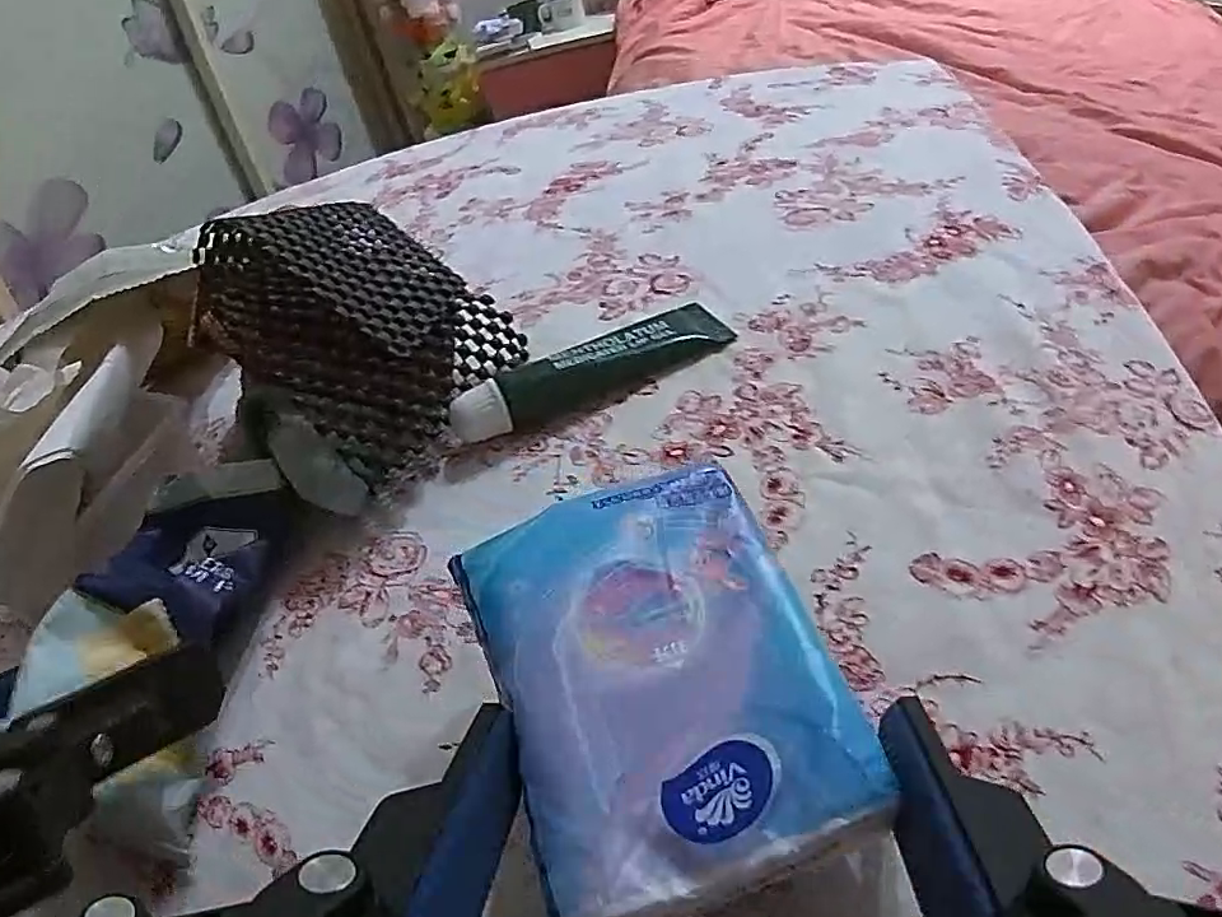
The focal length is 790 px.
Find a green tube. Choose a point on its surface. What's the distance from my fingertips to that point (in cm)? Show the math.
Where the fingertips would meet: pixel (714, 737), depth ~ 12.9 cm
Green tube: pixel (554, 385), depth ~ 19.6 cm
Ahead = object depth - fingertip depth = 19.6 - 12.9 = 6.7 cm
Right of the fingertips ~ -4.0 cm
Down from the fingertips ~ -7.1 cm
Total distance = sqrt(ahead**2 + right**2 + down**2) = sqrt(6.7**2 + (-4.0)**2 + (-7.1)**2) = 10.5 cm
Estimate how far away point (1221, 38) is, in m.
1.12
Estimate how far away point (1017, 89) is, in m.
0.99
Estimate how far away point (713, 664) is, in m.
0.11
